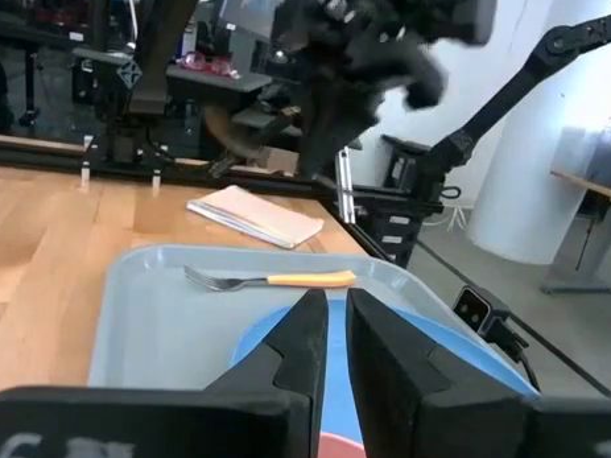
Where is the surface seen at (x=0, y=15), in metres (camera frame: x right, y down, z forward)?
(-2.034, -1.425, 2.766)

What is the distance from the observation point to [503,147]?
322.6 cm

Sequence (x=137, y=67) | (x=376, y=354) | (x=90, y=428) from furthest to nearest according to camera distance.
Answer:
(x=137, y=67) > (x=376, y=354) > (x=90, y=428)

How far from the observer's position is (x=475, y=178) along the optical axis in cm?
347.5

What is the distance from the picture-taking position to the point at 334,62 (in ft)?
1.216

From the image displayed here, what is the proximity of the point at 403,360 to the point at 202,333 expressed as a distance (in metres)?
0.359

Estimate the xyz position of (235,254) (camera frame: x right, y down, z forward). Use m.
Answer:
(-0.084, 0.030, 0.511)

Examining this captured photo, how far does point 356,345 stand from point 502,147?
353.4 cm

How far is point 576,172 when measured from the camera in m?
2.935

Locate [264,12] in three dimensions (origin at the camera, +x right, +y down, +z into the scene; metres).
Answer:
(-0.122, -0.641, 1.259)

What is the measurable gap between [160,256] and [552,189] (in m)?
3.220

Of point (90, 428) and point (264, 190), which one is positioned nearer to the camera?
point (90, 428)

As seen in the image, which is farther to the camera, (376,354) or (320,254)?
(320,254)

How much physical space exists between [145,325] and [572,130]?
3266 mm

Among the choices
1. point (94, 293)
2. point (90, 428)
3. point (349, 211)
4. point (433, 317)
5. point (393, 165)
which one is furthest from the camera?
point (393, 165)

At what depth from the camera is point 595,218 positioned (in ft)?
10.643

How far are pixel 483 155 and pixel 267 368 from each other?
368.6 cm

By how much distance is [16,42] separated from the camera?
2853mm

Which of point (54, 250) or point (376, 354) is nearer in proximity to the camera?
point (376, 354)

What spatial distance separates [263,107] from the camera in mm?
1301

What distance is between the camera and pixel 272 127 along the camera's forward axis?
31.77 inches

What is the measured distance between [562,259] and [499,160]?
3.362 ft

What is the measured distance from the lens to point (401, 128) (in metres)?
3.305
